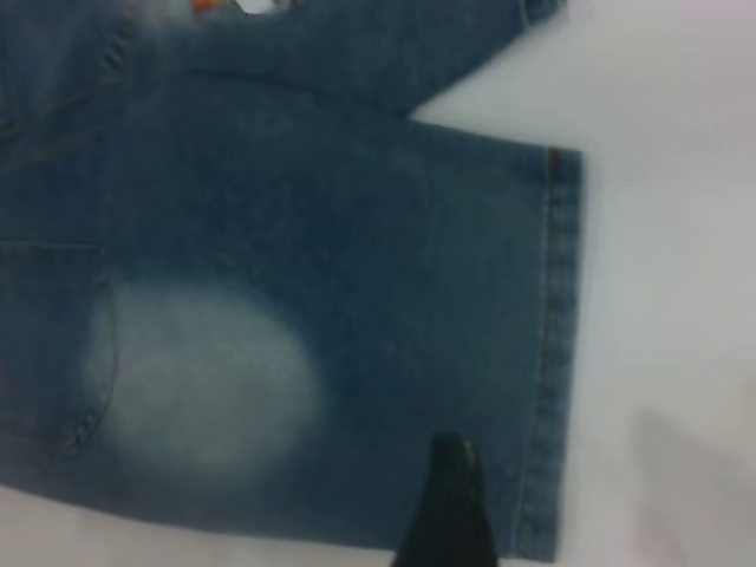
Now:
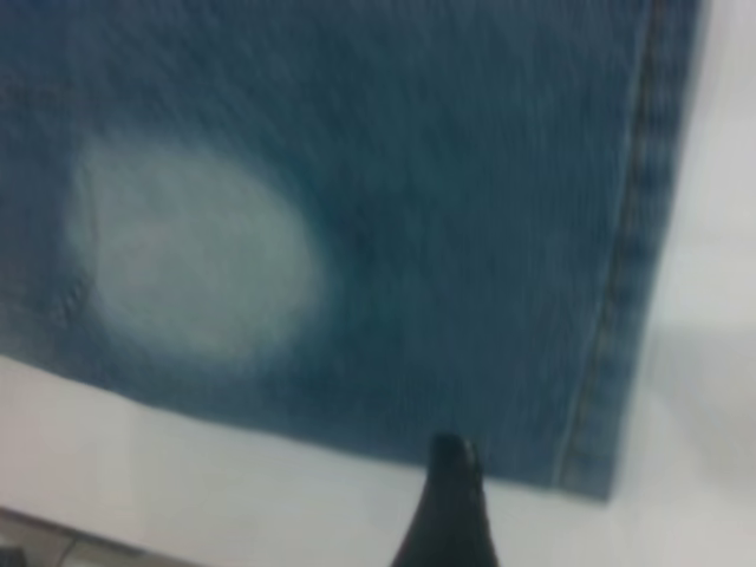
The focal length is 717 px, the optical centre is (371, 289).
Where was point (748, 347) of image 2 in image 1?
[610, 464]
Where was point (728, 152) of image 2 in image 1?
[590, 326]
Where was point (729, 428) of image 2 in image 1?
[600, 526]
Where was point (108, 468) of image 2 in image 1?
out of view
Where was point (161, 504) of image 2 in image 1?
out of view
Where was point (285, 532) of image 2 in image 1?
out of view
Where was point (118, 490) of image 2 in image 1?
out of view
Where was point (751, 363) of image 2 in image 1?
[613, 475]
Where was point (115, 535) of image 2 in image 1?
out of view
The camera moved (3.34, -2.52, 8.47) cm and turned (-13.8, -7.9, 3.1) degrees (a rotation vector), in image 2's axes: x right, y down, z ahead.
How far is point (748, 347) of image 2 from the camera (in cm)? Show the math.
In image 1: (610, 464)
Lens distortion: small
With the camera's turn undone = (610, 464) rotated by (13.8, 7.9, -3.1) degrees = (723, 276)
Shift in y = 276 - 347 = -71 px
Pixels from centre = 276 - 289 = -13 px
Depth = (focal length * move down - pixels from centre * move ahead) / shift = (717 * (-2.52) - (-13) * 8.47) / (-71) = (-1806.84 - (-110.11)) / (-71) = -1696.73 / (-71) = 23.9 cm
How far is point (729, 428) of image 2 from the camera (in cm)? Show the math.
In image 1: (600, 526)
Lens distortion: small
With the camera's turn undone = (600, 526) rotated by (13.8, 7.9, -3.1) degrees = (709, 338)
Shift in y = 338 - 428 = -90 px
Pixels from centre = 338 - 289 = 49 px
Depth = (focal length * move down - pixels from centre * move ahead) / shift = (717 * (-2.52) - 49 * 8.47) / (-90) = (-1806.84 - 415.03) / (-90) = -2221.87 / (-90) = 24.7 cm
